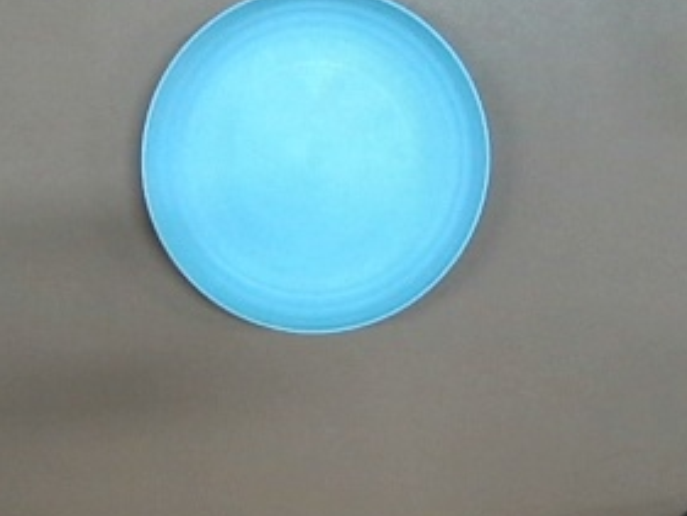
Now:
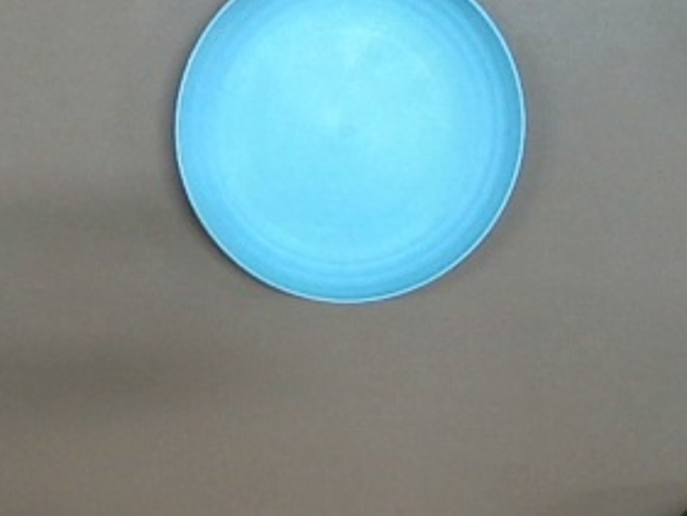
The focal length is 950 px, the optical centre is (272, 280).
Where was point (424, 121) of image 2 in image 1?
[390, 149]
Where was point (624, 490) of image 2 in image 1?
[607, 510]
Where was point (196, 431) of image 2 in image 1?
[176, 465]
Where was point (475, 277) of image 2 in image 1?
[448, 303]
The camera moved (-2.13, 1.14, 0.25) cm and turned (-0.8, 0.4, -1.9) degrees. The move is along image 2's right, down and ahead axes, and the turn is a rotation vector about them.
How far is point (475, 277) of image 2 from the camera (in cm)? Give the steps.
In image 1: (448, 303)
Lens distortion: small
Corrected for the turn = (448, 303) rotated by (0.8, -0.4, 1.9) degrees = (440, 295)
Disparity in x = 440 - 475 = -35 px
Pixels from centre = 440 - 272 = 168 px
Depth = (focal length · move right - pixels from centre · move ahead) / disparity = (950 · (-2.13) - 168 · 0.25) / (-35) = (-2023.5 - 42) / (-35) = -2065.5 / (-35) = 59.0 cm
